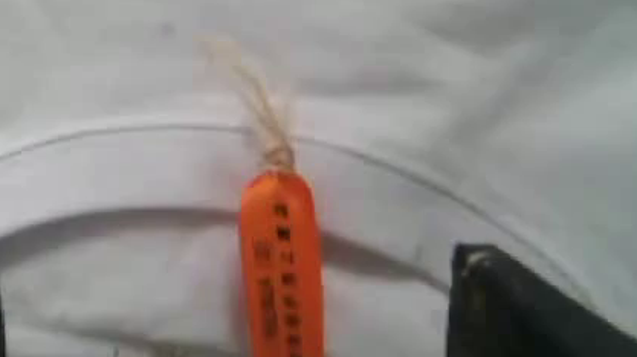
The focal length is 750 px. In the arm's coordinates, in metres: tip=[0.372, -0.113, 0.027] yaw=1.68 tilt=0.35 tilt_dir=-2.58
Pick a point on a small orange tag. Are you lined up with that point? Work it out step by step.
Small orange tag: pixel (280, 229)
Spot straight below the gripper: (248, 254)
Gap right in the picture ≈ 0.007 m
Gap up in the picture ≈ 0.005 m
Picture right, in the arm's axes = (cos(yaw), sin(yaw)) = (cos(1.68), sin(1.68)) = (-0.109, 0.994)
Picture up, in the arm's axes = (-sin(yaw), cos(yaw)) = (-0.994, -0.109)
Move = gap right × picture right + gap up × picture up = 0.007 × (-0.109, 0.994) + 0.005 × (-0.994, -0.109) = (-0.006, 0.006) m
New position = tip + move = (0.372, -0.113) + (-0.006, 0.006) = (0.366, -0.107) m
Length of the move = √((-0.006)² + 0.006²) = 0.008 m
Lined up (within 0.02 m)? 0.008 < 0.02, so yes
